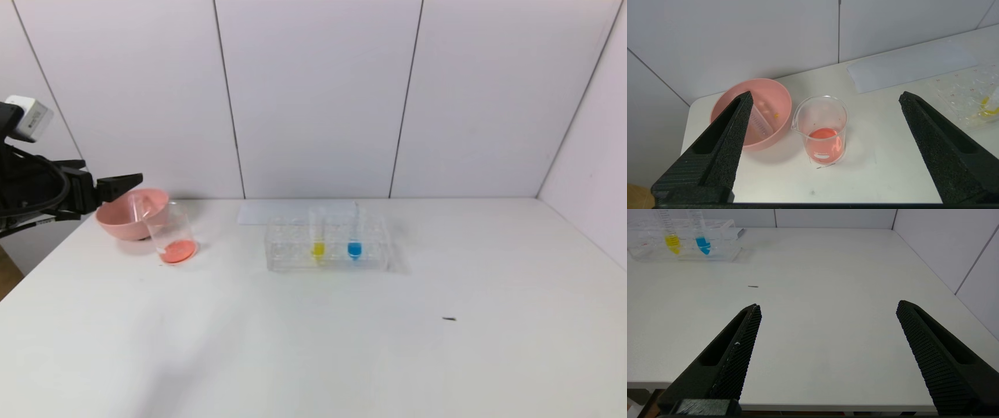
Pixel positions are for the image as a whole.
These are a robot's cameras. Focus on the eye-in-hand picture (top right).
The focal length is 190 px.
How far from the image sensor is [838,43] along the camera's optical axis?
0.450 meters

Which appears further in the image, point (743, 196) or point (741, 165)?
point (741, 165)

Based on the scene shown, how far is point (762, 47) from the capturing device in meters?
0.404

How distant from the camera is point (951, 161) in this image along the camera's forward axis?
74mm

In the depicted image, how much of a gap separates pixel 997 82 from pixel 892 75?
209mm

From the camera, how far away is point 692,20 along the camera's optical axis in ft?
1.074

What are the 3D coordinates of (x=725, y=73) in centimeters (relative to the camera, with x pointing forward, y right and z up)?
(43.1, -19.9, 6.9)

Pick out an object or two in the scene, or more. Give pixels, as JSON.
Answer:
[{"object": "clear empty graduated tube", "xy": [759, 124]}]

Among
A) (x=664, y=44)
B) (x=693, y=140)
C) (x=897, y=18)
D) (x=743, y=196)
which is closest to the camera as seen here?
(x=743, y=196)

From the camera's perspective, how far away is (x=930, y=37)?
503 millimetres

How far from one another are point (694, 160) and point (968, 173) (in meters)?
0.100

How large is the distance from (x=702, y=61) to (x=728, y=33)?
0.297ft

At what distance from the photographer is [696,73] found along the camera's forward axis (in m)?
0.410

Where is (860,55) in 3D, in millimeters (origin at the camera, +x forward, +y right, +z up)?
(493, 130, 127)

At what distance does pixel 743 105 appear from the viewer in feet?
0.347

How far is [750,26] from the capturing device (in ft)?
1.187

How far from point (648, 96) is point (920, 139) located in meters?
0.538

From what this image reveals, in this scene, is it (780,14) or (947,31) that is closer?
(780,14)
